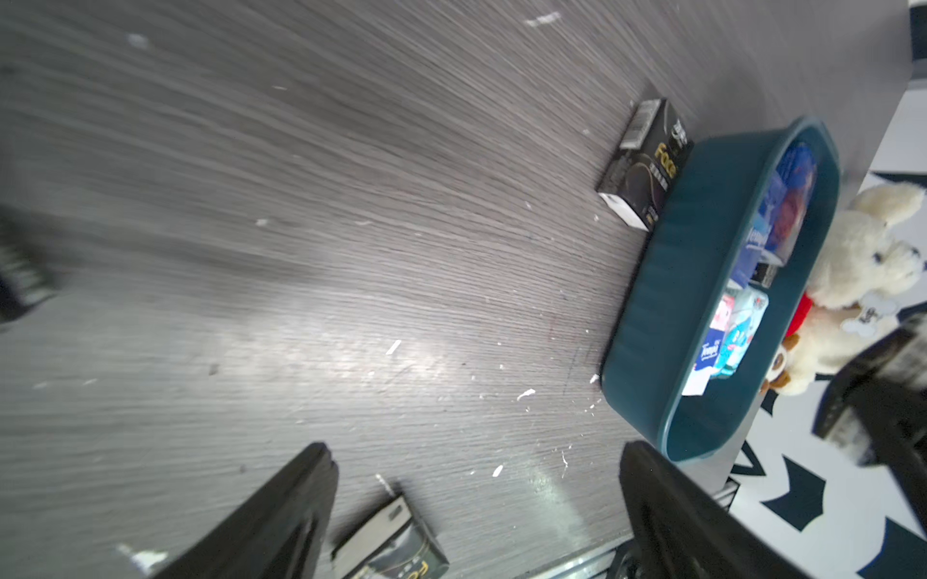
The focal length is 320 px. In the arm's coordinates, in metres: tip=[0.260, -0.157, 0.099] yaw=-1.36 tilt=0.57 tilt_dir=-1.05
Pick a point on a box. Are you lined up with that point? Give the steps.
Box: pixel (654, 147)
Going straight down, the gripper lands at: (383, 340)
Gap right in the image: about 0.165 m
Gap up in the image: about 0.089 m
Image right, in the arm's axes = (cos(yaw), sin(yaw)) = (cos(-1.36), sin(-1.36)) = (0.209, -0.978)
Image up, in the arm's axes = (-sin(yaw), cos(yaw)) = (0.978, 0.209)
Move = gap right * image right + gap up * image up = 0.165 * (0.209, -0.978) + 0.089 * (0.978, 0.209) = (0.122, -0.143) m
Goal = tip + move = (0.260, -0.157) + (0.122, -0.143) = (0.382, -0.300) m
Length of the move = sqrt(0.122^2 + (-0.143)^2) = 0.188 m
Lined up (within 0.02 m)? 0.188 >= 0.02, so no
